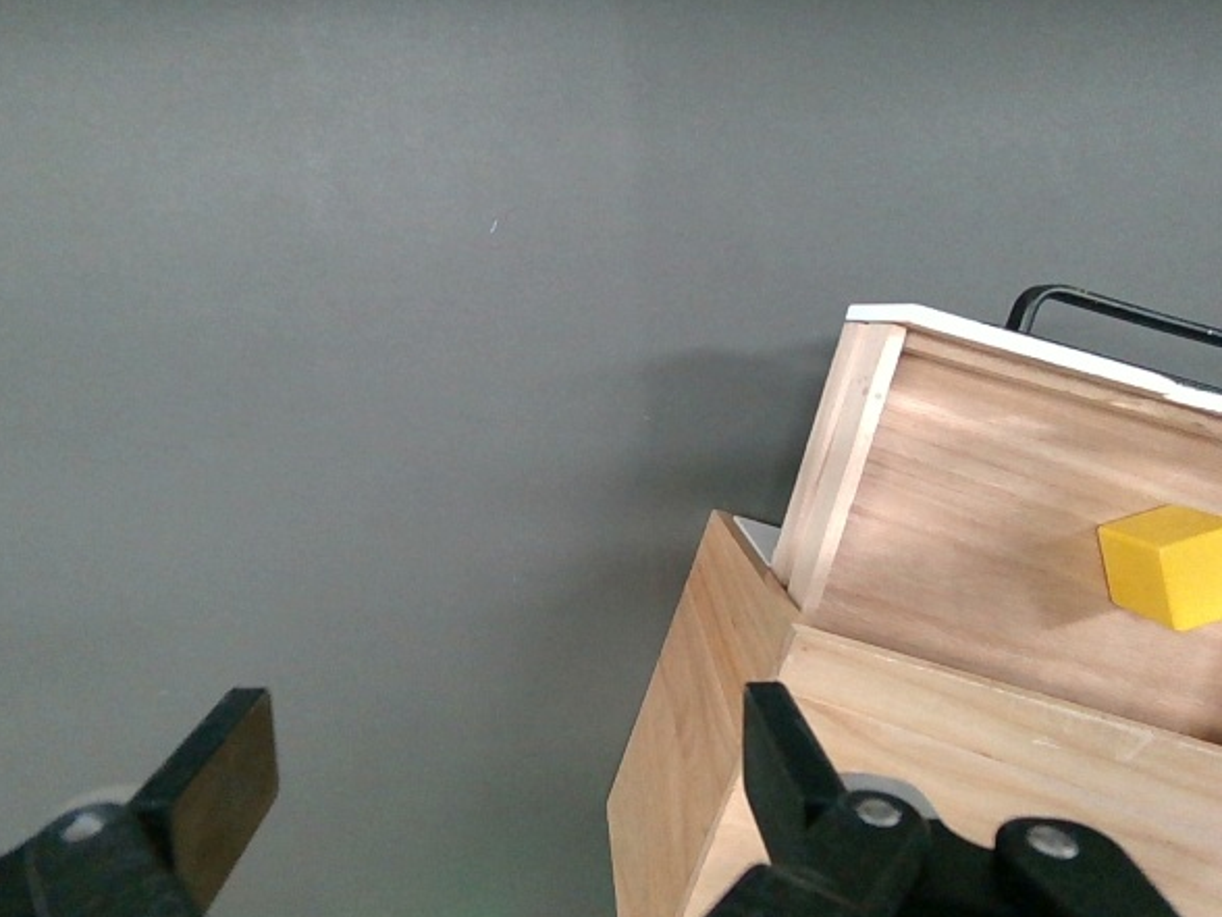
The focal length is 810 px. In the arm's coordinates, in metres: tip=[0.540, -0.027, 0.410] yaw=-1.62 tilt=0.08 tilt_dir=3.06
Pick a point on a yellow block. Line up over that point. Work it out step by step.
Yellow block: pixel (1164, 549)
Where the gripper would land: (550, 421)
Gap right in the picture ≈ 0.320 m
Gap up in the picture ≈ -0.047 m
Picture right, in the arm's axes = (cos(yaw), sin(yaw)) = (cos(-1.62), sin(-1.62)) = (-0.049, -0.999)
Picture up, in the arm's axes = (-sin(yaw), cos(yaw)) = (0.999, -0.049)
Move = gap right × picture right + gap up × picture up = 0.320 × (-0.049, -0.999) + (-0.047) × (0.999, -0.049) = (-0.063, -0.317) m
Goal = tip + move = (0.540, -0.027) + (-0.063, -0.317) = (0.477, -0.344) m
Distance to move = √((-0.063)² + (-0.317)²) = 0.323 m
Lined up before moving (within 0.02 m)? 0.323 ≥ 0.02, so no
